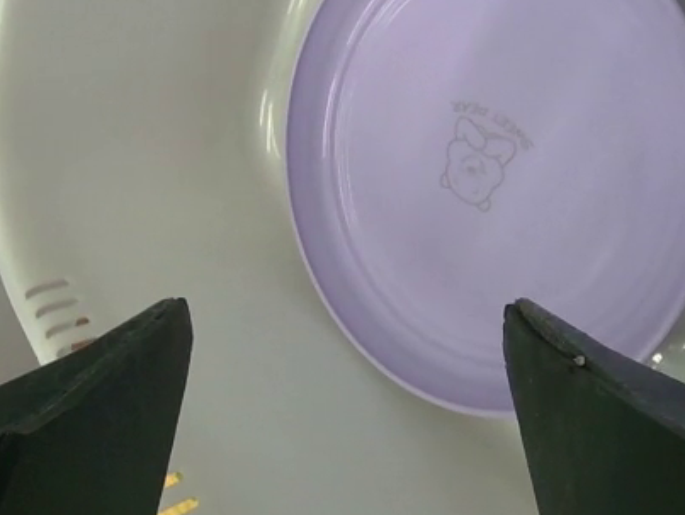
what depth is the plastic bin at x=133, y=68 at
[a] 612 millimeters [b] 1190 millimeters [c] 2313 millimeters [d] 315 millimeters
d
I'm trying to tell which is farther from the camera, the surface at x=213, y=240 or the surface at x=306, y=498.
[a] the surface at x=213, y=240 [b] the surface at x=306, y=498
a
The surface at x=650, y=218 is how far from the camera?
[a] 229 millimeters [b] 124 millimeters
a
Which lies at the greater depth: the surface at x=595, y=512 or the surface at x=84, y=220?
[a] the surface at x=84, y=220 [b] the surface at x=595, y=512
a
Give the depth of the surface at x=327, y=259 relative to the camera.
[a] 324 millimeters [b] 573 millimeters
a
What's the z-distance of the surface at x=517, y=160 from the camera?
[a] 263 millimeters [b] 469 millimeters
a
Estimate the distance that separates the surface at x=306, y=498 and the plastic bin at x=133, y=68.
[a] 589 millimeters [b] 351 millimeters [c] 990 millimeters [d] 209 millimeters
d
